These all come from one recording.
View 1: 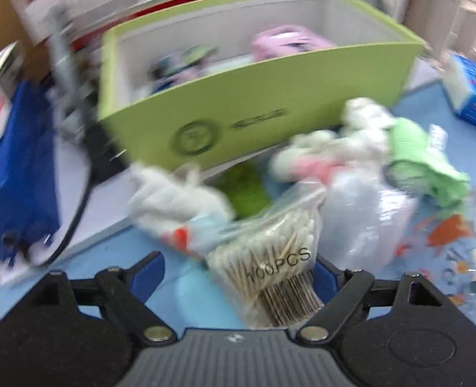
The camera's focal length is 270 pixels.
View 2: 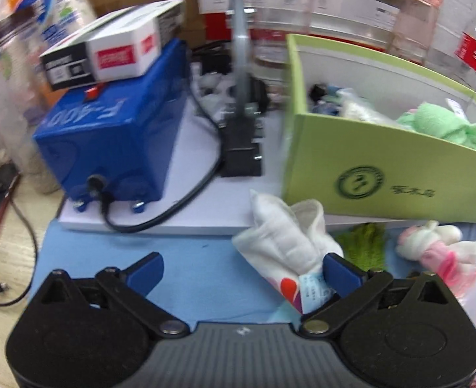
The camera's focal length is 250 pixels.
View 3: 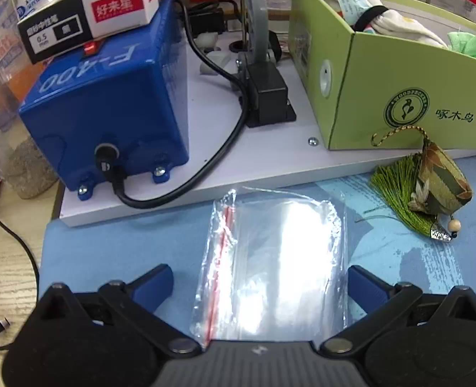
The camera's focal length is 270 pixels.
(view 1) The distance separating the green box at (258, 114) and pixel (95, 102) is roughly 6.3 inches.
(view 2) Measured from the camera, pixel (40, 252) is 6.9 inches away.
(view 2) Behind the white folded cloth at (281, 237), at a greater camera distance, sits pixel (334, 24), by 4.5 inches.
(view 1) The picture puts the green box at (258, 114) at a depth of 8.0 inches.
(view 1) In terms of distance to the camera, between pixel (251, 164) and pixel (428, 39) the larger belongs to pixel (428, 39).
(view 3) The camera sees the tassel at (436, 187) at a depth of 5.5 inches.
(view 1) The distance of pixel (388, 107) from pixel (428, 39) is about 20.9 inches.
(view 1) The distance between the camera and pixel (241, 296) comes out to 5.0 inches.
